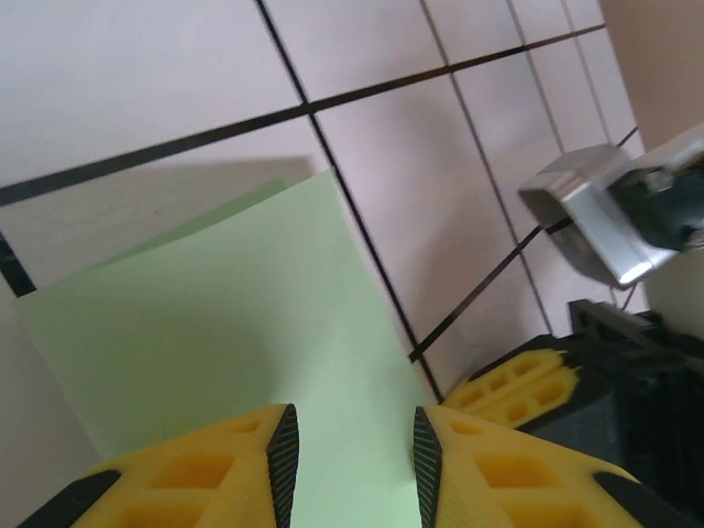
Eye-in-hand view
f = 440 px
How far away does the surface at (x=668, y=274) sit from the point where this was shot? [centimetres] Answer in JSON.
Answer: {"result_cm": 14.3}
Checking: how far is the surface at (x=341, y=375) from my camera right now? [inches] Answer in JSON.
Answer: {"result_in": 5.7}
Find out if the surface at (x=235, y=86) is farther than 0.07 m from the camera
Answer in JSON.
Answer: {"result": true}
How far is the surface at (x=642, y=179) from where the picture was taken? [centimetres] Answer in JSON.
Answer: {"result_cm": 11.5}
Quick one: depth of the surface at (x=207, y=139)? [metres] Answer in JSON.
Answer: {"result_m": 0.126}
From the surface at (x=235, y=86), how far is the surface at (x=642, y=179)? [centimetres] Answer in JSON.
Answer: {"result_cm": 12.0}
